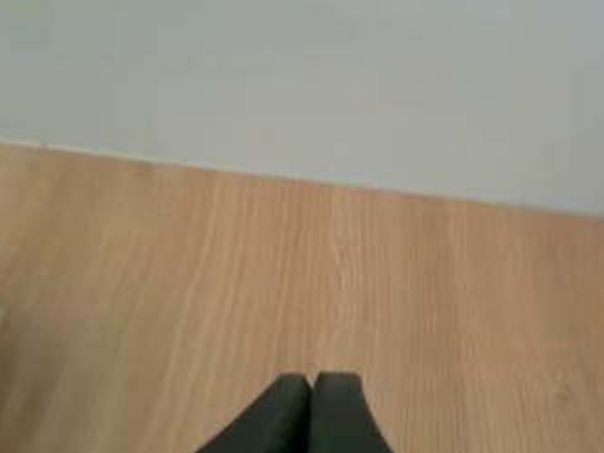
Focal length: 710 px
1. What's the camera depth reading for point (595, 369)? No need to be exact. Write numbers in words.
four hundred three millimetres
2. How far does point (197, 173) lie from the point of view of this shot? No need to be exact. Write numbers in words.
five hundred eight millimetres
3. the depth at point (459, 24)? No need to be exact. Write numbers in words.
four hundred twenty-four millimetres
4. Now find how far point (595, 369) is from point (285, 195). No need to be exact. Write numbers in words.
two hundred thirty-three millimetres
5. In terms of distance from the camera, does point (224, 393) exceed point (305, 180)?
no
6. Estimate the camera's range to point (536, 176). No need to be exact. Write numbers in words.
four hundred ninety-three millimetres
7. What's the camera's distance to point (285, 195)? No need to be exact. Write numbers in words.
four hundred ninety-nine millimetres
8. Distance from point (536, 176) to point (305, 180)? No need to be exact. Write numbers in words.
one hundred sixty-six millimetres
